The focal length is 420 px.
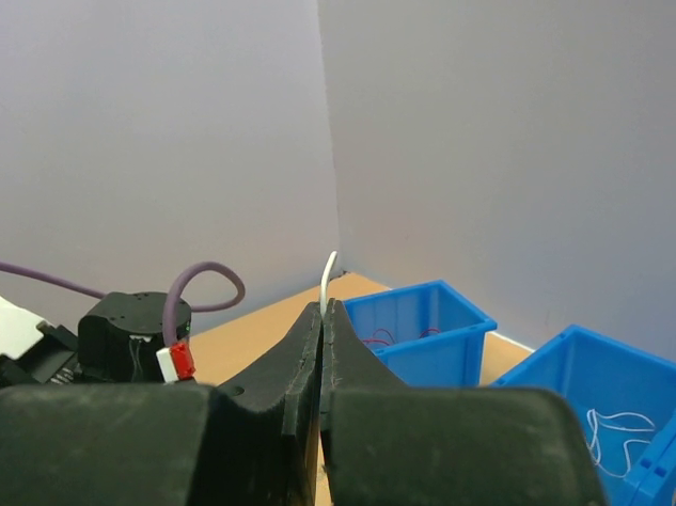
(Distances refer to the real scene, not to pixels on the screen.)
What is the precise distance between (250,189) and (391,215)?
28.9 centimetres

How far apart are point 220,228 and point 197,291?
13.2cm

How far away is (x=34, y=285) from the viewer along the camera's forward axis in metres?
0.657

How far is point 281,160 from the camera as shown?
87.7 cm

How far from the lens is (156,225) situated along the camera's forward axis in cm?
75.1

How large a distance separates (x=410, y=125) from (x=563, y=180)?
28.3 centimetres

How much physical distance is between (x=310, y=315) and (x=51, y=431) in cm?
9.7

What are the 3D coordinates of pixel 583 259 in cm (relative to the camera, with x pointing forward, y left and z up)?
(58.0, -34.2, -1.0)

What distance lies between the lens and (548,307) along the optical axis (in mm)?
644

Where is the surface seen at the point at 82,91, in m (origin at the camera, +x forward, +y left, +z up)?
(0.636, 0.386, 0.244)

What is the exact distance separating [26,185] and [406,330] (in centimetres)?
62.2

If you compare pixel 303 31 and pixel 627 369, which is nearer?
pixel 627 369

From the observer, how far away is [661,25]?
444mm

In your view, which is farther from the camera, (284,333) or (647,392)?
(284,333)

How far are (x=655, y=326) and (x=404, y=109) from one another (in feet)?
1.649

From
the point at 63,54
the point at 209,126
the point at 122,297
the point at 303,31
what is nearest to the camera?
the point at 122,297

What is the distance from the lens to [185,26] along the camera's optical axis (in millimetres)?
701

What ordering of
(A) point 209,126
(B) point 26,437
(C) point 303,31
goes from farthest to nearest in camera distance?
(C) point 303,31, (A) point 209,126, (B) point 26,437

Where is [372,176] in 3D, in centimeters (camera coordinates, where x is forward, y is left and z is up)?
(86.8, -7.0, 15.6)

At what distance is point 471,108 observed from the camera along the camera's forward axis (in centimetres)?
64.7

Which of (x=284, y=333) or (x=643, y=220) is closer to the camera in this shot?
(x=643, y=220)

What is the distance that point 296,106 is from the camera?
0.868 metres

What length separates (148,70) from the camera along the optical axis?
2.245ft
